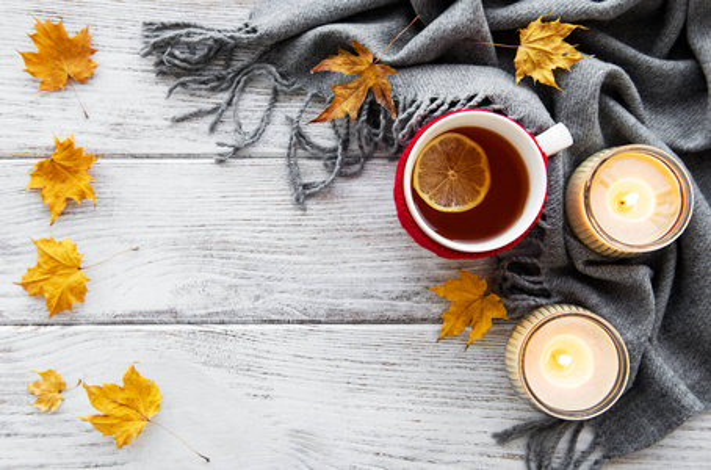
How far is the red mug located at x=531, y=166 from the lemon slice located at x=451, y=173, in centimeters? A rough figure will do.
About 5 centimeters, straight-line.
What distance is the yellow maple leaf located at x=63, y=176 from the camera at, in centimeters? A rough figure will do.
46 centimeters or so.
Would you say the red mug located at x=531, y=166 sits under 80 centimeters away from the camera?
Yes
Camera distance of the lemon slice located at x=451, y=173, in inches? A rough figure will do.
Estimated at 17 inches.
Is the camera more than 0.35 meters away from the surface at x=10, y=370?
Yes
